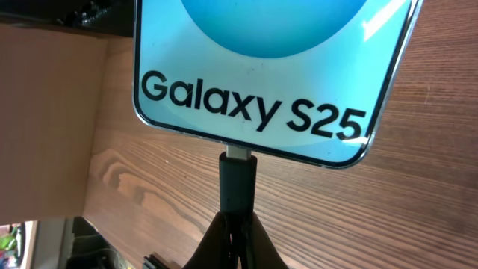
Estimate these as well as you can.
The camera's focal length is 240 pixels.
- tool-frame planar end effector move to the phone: Right: 1 centimeter, up: 6 centimeters.
